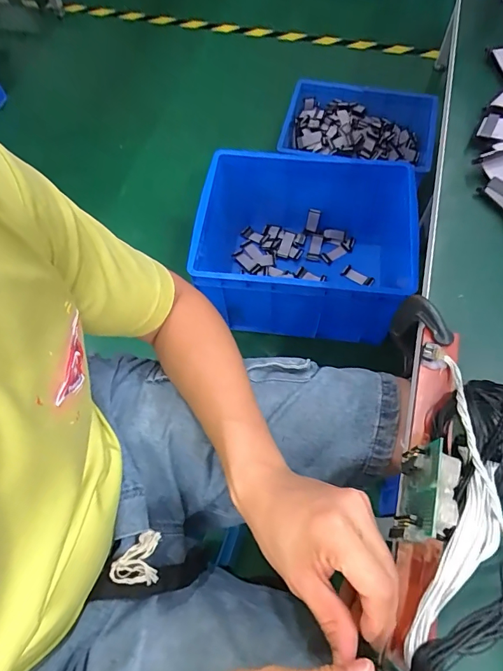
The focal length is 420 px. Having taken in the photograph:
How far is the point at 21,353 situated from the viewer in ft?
0.85

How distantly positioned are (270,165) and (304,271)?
33.7 cm

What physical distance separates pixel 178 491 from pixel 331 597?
0.23 metres

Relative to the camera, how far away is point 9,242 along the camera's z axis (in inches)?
9.99

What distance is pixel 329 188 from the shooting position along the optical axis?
1262 millimetres

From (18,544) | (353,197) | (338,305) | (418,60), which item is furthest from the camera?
(418,60)

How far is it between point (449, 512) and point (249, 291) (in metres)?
0.81

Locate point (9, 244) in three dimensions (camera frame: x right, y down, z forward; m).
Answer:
(-0.147, -0.055, 0.254)

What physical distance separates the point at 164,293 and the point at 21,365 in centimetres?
17.6

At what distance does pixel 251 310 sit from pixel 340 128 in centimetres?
80.1

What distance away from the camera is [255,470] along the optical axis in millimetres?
331

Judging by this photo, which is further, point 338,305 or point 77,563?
point 338,305

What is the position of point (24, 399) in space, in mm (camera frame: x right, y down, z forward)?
(-142, 40, 261)

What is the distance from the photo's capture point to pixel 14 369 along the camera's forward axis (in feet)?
0.83

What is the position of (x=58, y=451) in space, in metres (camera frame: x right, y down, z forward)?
(-0.138, 0.083, 0.299)

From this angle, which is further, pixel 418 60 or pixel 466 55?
pixel 418 60

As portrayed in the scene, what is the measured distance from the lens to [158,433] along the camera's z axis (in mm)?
441

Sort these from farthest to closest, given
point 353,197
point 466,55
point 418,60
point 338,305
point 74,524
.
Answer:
point 418,60
point 353,197
point 338,305
point 466,55
point 74,524

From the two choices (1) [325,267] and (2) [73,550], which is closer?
(2) [73,550]

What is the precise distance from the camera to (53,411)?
291mm

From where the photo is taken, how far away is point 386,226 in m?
1.29

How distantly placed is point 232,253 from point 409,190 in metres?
0.55

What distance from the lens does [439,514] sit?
26.1 centimetres
